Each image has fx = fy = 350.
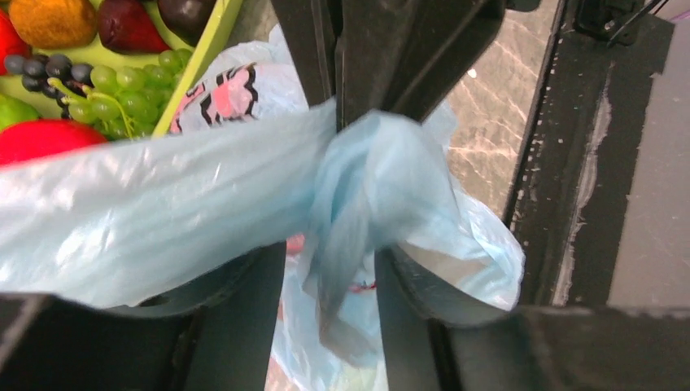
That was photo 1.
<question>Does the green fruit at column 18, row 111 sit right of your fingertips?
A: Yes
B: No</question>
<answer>B</answer>
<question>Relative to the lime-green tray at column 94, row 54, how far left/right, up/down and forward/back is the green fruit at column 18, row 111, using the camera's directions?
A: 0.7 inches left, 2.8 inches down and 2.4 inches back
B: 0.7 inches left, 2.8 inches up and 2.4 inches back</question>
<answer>A</answer>
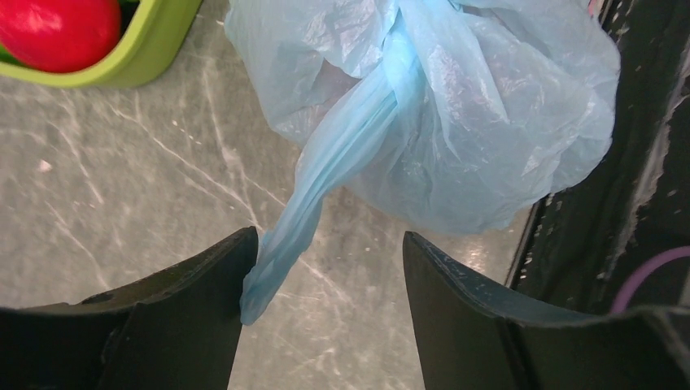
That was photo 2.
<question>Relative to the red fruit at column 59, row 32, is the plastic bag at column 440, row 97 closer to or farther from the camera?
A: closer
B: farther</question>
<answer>A</answer>
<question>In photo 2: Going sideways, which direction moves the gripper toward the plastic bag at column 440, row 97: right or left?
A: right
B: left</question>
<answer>A</answer>
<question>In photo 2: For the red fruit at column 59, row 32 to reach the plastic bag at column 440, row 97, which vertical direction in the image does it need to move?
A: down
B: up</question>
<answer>A</answer>
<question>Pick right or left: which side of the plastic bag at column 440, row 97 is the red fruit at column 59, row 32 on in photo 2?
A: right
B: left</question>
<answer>B</answer>
